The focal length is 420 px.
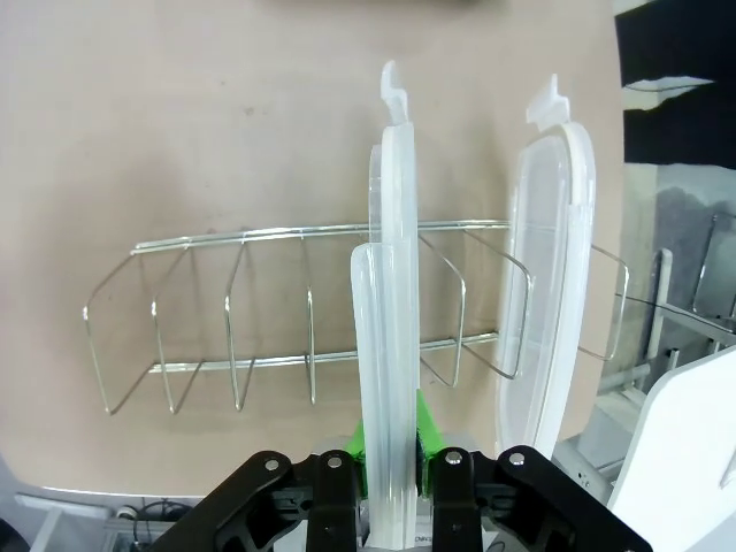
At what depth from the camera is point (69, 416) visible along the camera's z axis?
0.881ft

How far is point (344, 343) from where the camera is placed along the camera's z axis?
297mm

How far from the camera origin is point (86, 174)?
231 millimetres

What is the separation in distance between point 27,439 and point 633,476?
2.248 feet

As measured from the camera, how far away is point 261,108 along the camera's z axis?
24.5 cm

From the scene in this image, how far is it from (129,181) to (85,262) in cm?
6.7

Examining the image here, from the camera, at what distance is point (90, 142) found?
0.23 m

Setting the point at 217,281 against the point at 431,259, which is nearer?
the point at 217,281

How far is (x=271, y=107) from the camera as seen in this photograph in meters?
0.25

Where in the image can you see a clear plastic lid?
(391, 288)

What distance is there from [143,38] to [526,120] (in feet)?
0.91

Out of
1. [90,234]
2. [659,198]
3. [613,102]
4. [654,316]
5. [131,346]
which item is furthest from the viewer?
[654,316]

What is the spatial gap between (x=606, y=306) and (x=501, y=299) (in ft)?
0.38

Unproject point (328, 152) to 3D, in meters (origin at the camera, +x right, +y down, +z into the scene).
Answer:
(-0.025, -0.086, 0.260)

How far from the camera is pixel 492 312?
1.029ft

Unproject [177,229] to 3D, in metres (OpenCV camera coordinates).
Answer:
(-0.125, -0.037, 0.254)

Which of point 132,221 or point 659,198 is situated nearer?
point 132,221

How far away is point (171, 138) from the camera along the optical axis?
238 mm
